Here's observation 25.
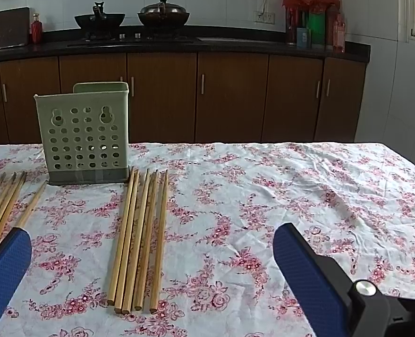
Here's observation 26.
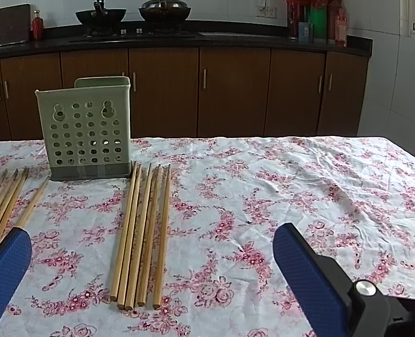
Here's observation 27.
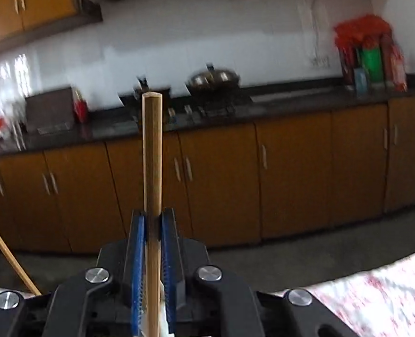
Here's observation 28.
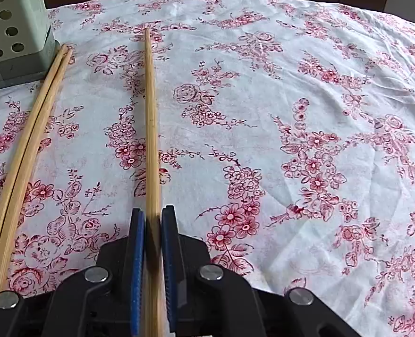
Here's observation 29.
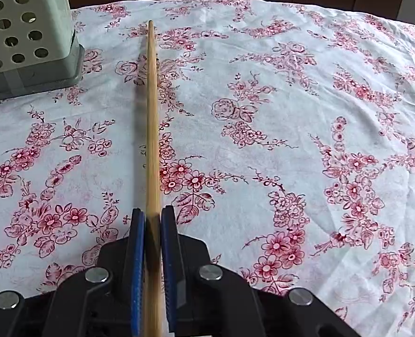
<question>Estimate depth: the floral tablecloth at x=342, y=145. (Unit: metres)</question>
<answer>0.17</answer>
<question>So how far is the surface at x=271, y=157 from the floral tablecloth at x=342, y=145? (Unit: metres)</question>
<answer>0.05</answer>
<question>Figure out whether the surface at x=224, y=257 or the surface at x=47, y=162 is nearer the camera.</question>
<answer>surface at x=224, y=257</answer>
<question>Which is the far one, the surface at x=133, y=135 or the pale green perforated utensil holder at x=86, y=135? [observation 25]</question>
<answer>surface at x=133, y=135</answer>
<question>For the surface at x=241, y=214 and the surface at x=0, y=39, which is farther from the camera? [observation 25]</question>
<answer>surface at x=0, y=39</answer>
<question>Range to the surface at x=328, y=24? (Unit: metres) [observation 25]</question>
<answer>1.82</answer>
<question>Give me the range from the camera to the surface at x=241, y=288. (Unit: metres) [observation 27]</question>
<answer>0.08</answer>
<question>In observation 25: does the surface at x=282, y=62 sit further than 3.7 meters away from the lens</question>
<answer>No.</answer>
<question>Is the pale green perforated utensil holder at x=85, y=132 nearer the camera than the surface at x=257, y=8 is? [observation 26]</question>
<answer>Yes.</answer>
